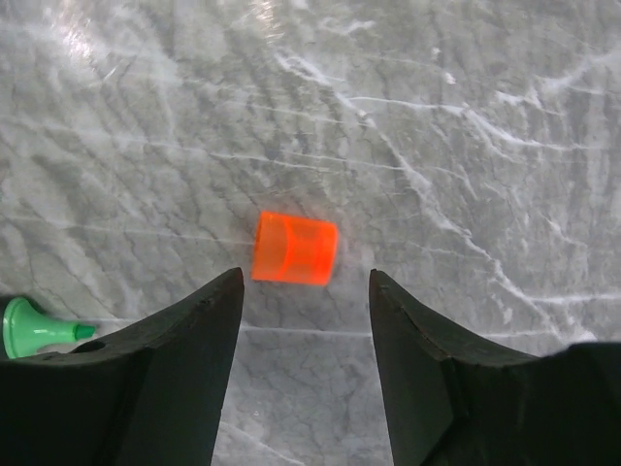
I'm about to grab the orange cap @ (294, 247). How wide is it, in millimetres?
The orange cap @ (294, 247) has a width of 32 millimetres.

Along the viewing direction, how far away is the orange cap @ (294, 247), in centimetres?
The orange cap @ (294, 247) appears at a camera distance of 14.6 centimetres.

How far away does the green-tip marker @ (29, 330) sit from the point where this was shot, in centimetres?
Relative to the camera, the green-tip marker @ (29, 330) sits at a depth of 14.0 centimetres.

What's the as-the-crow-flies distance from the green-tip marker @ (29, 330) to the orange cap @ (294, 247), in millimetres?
The green-tip marker @ (29, 330) and the orange cap @ (294, 247) sit about 103 millimetres from each other.

